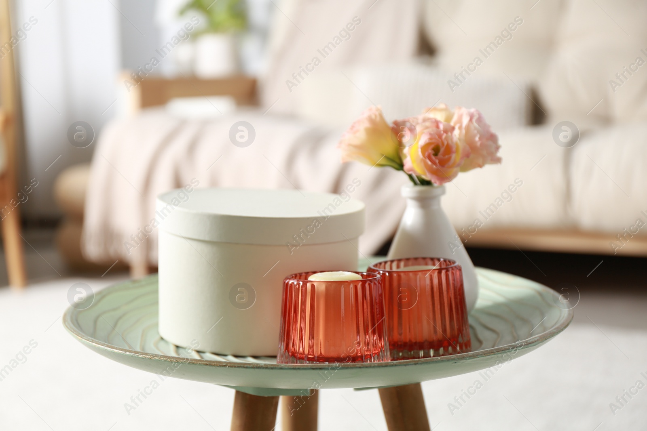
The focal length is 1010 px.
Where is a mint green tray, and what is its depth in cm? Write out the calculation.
Location: (490, 330)
Endpoints: (82, 342), (571, 318)
Span in pixels = √((571 − 82)² + (342 − 318)²) = 490 px
Actual span ≈ 37.8 cm
Distance from the camera = focal length × actual span ÷ span in pixels = 1010 × 37.8 ÷ 490 = 77.9 cm
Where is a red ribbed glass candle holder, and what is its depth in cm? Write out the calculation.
Location: (332, 320)
Endpoints: (281, 322), (383, 319)
Span in pixels = √((383 − 281)² + (322 − 319)²) = 102 px
Actual span ≈ 7.4 cm
Distance from the camera = focal length × actual span ÷ span in pixels = 1010 × 7.4 ÷ 102 = 73.3 cm
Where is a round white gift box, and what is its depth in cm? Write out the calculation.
Location: (244, 260)
Endpoints: (160, 309), (356, 200)
Span in pixels = √((356 − 160)² + (309 − 200)²) = 224 px
Actual span ≈ 17.5 cm
Distance from the camera = focal length × actual span ÷ span in pixels = 1010 × 17.5 ÷ 224 = 78.9 cm
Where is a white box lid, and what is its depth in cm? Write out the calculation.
Location: (260, 215)
Endpoints: (155, 211), (363, 219)
Span in pixels = √((363 − 155)² + (219 − 211)²) = 208 px
Actual span ≈ 16.4 cm
Distance from the camera = focal length × actual span ÷ span in pixels = 1010 × 16.4 ÷ 208 = 79.6 cm
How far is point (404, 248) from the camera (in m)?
0.87
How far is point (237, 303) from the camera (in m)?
0.79
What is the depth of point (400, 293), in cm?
78.2
